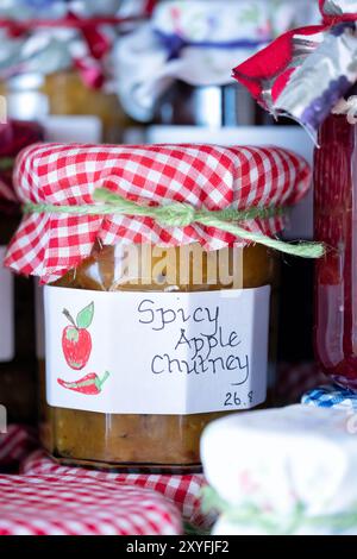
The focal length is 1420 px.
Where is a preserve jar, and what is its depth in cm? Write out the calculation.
Pixel: (151, 294)
Endpoints: (127, 470), (170, 146)
Size in pixels = √((170 - 127)² + (470 - 146)²) = 327 px
Real size ≈ 10.6 cm
Distance from the camera = focal length · real size / size in pixels = 1420 · 10.6 / 327 = 46.0 cm
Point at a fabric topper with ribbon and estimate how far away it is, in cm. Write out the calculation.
Pixel: (151, 201)
Endpoints: (25, 208), (308, 184)
Size in pixels = √((308 - 25)² + (208 - 184)²) = 284 px
Real size ≈ 9.1 cm
Distance from the camera = focal length · real size / size in pixels = 1420 · 9.1 / 284 = 45.5 cm
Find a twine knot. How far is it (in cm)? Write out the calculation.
Pixel: (175, 214)
Endpoints: (156, 215), (194, 214)
Size in pixels = √((194 - 156)² + (215 - 214)²) = 38 px
Real size ≈ 1.2 cm
Distance from the camera = focal length · real size / size in pixels = 1420 · 1.2 / 38 = 44.8 cm
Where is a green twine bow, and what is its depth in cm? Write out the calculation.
Pixel: (183, 219)
Endpoints: (29, 202), (324, 247)
Size in pixels = √((324 - 29)² + (247 - 202)²) = 298 px
Real size ≈ 9.4 cm
Distance from the camera = focal length · real size / size in pixels = 1420 · 9.4 / 298 = 44.8 cm
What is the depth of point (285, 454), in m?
0.377
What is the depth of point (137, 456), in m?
0.465
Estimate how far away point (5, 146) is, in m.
0.521
